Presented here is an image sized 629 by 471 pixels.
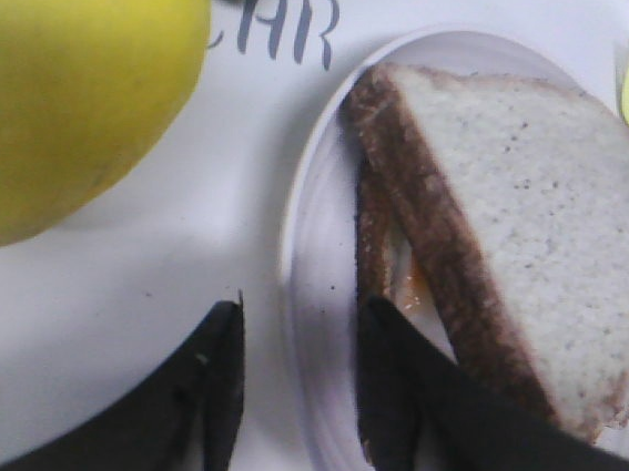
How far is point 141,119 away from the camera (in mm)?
97

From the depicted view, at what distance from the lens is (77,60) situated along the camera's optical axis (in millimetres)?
82

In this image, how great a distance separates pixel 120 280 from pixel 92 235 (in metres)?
0.013

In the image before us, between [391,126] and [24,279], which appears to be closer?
[24,279]

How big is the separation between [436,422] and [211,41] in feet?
0.407

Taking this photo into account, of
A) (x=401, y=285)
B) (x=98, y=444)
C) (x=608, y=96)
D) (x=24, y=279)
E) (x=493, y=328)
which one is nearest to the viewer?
(x=98, y=444)

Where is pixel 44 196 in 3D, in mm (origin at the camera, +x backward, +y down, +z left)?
(-96, -7, 48)

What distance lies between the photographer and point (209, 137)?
151 mm

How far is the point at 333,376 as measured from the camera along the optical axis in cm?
16.2

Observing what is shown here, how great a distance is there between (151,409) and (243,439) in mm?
75

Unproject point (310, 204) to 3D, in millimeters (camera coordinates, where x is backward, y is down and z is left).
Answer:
(-165, -9, 1)

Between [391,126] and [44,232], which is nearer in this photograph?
[44,232]

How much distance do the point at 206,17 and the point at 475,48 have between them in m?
0.137

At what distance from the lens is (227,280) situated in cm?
14.8

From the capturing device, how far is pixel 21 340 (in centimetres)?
12.0

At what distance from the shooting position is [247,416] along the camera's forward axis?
14.6 centimetres

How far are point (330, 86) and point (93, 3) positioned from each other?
0.106 metres

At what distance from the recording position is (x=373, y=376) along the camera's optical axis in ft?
0.349

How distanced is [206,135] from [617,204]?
0.138 m

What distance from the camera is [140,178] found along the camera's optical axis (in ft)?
0.455

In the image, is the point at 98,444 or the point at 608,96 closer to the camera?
the point at 98,444

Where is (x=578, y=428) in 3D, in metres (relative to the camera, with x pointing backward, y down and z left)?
(-0.153, 0.052, -0.071)

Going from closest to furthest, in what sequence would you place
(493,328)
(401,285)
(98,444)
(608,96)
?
(98,444)
(493,328)
(401,285)
(608,96)
